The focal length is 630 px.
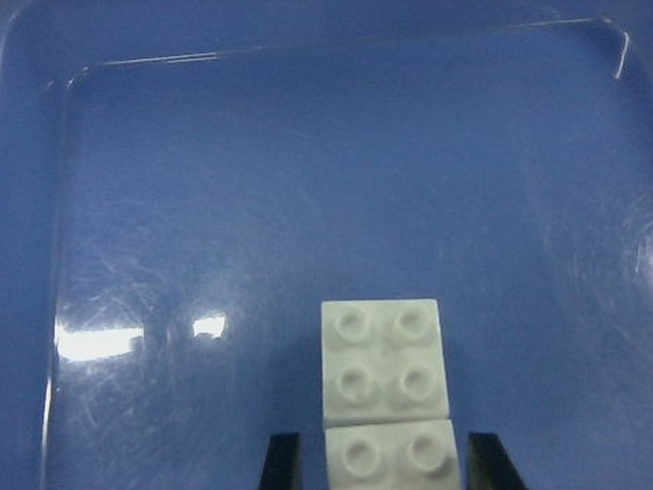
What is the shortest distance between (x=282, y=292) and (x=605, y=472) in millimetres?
105

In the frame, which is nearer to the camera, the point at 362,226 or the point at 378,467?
the point at 378,467

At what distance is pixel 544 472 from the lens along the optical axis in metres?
0.172

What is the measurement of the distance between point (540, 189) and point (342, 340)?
9.3cm

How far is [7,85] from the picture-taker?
0.204 metres

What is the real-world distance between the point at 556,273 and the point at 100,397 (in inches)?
5.61

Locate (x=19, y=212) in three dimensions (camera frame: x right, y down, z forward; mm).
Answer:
(-93, -10, 194)

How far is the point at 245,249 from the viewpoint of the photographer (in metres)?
0.204

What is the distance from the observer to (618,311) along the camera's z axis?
193 millimetres

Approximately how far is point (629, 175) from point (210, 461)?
0.543ft

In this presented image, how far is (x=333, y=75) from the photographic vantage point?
239mm

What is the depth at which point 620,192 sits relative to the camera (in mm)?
214

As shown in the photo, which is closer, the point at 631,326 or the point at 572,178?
the point at 631,326

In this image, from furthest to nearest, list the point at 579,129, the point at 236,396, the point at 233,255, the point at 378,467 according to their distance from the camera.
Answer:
the point at 579,129, the point at 233,255, the point at 236,396, the point at 378,467

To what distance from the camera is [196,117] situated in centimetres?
23.0

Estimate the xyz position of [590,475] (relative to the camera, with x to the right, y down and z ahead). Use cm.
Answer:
(7.2, 6.3, 17.1)

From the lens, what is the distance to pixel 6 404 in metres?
0.169

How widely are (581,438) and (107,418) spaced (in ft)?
0.435

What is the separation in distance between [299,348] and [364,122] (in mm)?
88

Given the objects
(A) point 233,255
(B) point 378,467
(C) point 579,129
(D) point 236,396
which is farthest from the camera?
(C) point 579,129

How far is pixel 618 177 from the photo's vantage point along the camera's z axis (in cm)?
21.6

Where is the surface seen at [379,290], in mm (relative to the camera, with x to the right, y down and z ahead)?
(17, 14, 197)
